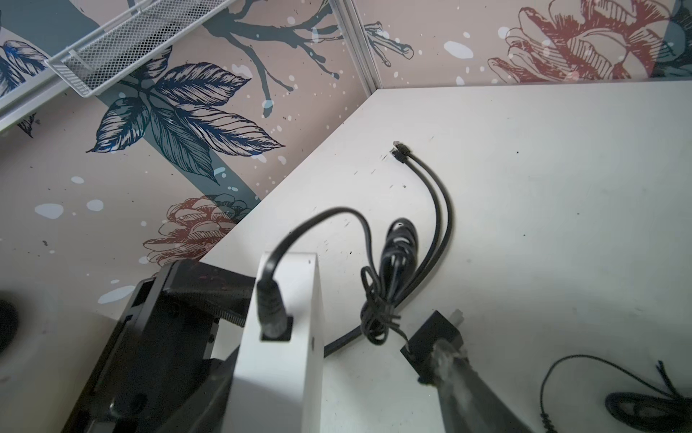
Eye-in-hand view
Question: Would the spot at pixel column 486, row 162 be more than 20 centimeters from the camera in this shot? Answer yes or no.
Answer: Yes.

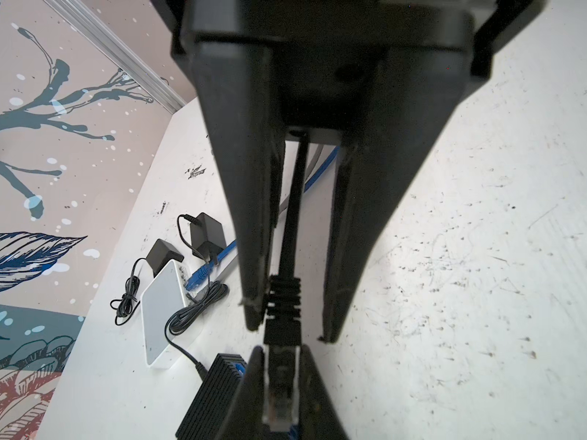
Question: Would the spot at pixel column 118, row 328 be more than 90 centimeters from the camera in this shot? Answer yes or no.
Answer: No.

